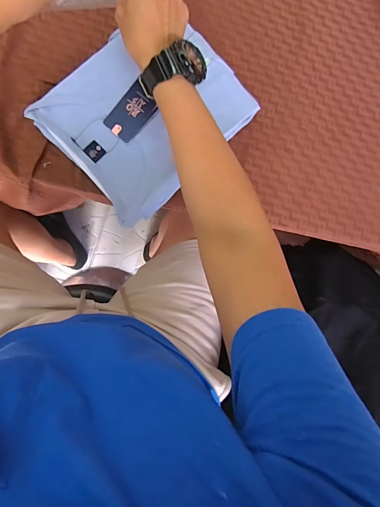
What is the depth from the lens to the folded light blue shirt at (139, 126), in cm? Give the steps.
Edges: (79, 168), (212, 48)
Actual size across the view: about 26.2 cm
Apparent size = sqrt((212 - 79)^2 + (168 - 48)^2) = 179 px
Focal length: about 330 px
Depth = focal length * actual size / apparent size = 330 * 26.2 / 179 = 48.3 cm
